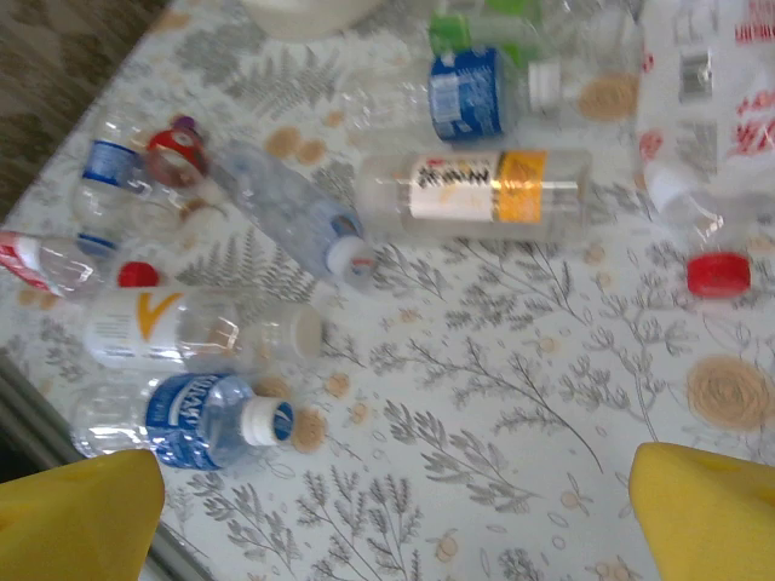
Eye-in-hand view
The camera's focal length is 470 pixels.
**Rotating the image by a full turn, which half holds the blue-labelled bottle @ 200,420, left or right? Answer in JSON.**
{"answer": "left"}

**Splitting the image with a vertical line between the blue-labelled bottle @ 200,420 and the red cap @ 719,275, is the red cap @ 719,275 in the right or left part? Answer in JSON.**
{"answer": "right"}

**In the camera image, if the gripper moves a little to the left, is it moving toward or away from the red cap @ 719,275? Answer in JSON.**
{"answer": "away from"}

